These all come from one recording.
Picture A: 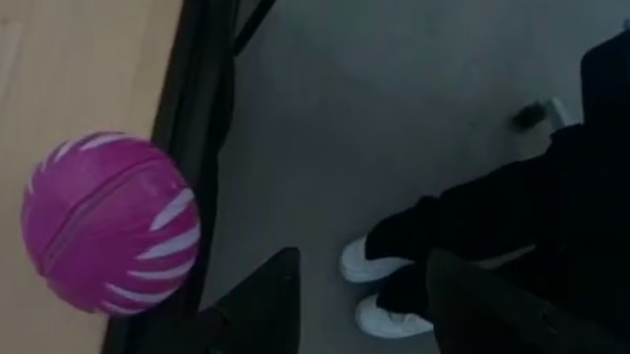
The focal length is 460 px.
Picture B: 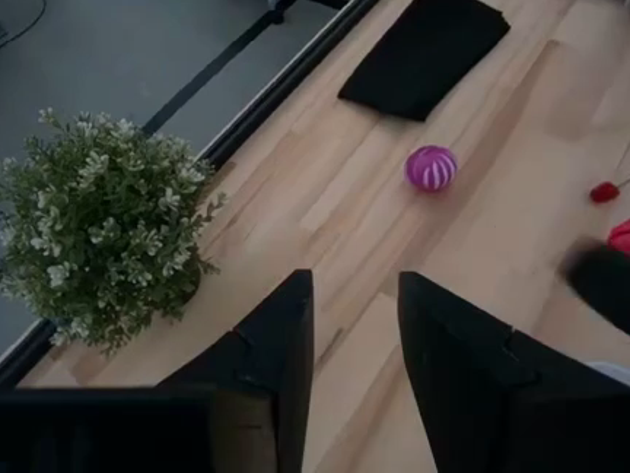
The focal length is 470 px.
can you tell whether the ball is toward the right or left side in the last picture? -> right
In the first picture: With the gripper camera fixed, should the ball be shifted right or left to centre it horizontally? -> right
